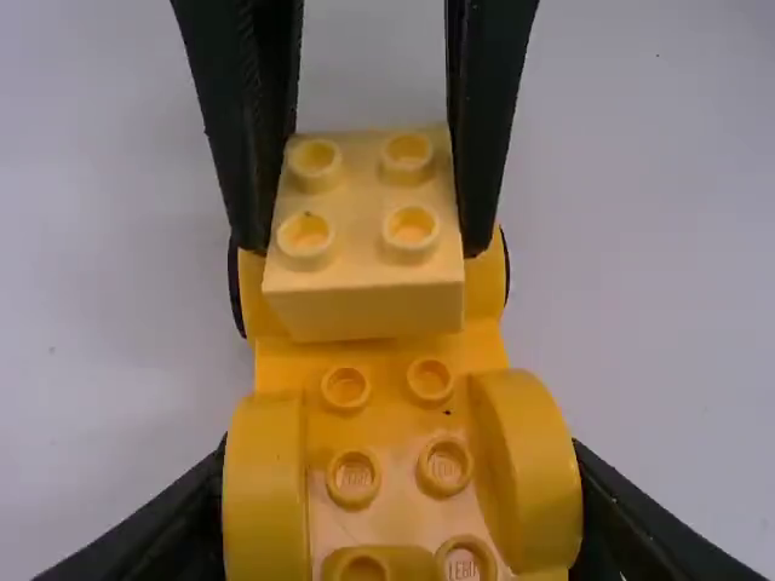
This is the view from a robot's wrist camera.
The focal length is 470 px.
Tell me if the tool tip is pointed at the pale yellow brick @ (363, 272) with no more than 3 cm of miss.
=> No
